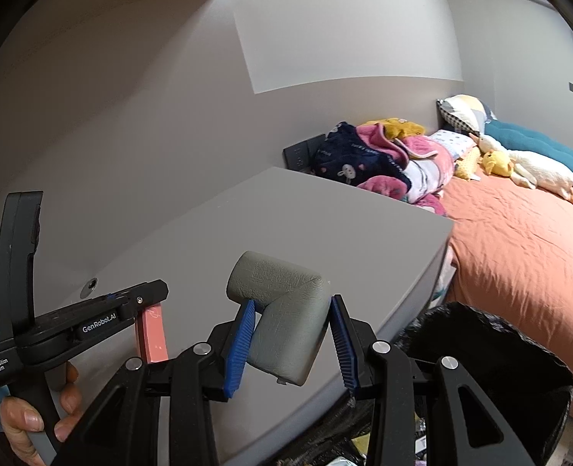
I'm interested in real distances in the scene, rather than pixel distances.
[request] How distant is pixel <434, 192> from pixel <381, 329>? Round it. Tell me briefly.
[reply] The distance of pixel <381, 329> from pixel <434, 192> is about 79 centimeters.
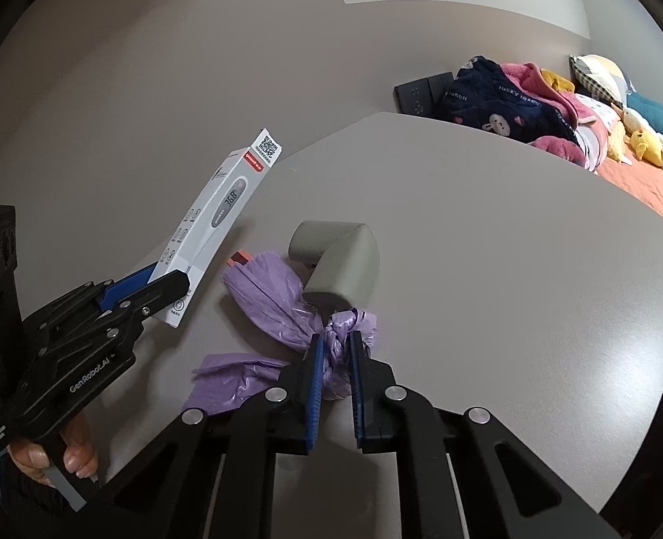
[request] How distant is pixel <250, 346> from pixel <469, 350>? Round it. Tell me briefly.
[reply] The distance of pixel <469, 350> from pixel <250, 346> is about 14 centimeters.
